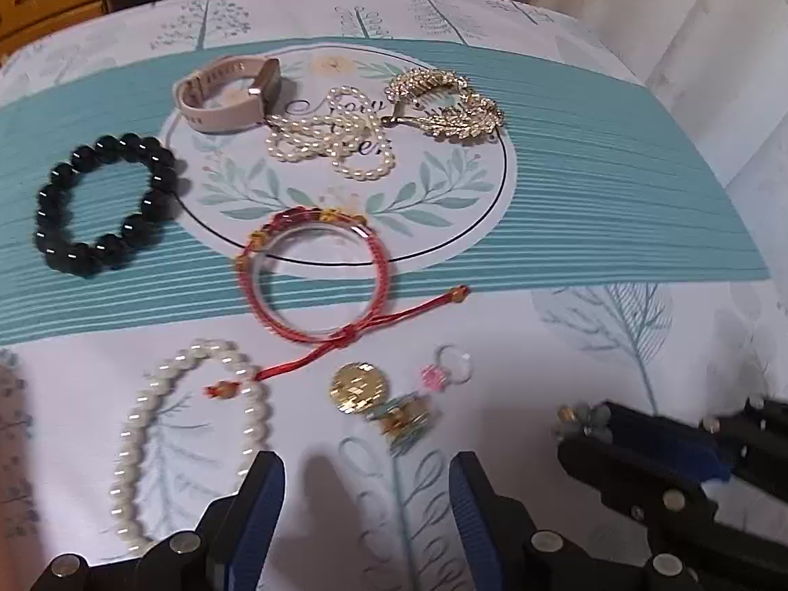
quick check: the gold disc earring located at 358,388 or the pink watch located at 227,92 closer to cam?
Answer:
Pretty sure it's the gold disc earring.
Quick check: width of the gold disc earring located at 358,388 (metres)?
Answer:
I'd put it at 0.021 m.
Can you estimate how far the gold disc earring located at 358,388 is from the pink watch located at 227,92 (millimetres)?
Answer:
It's about 203 mm.
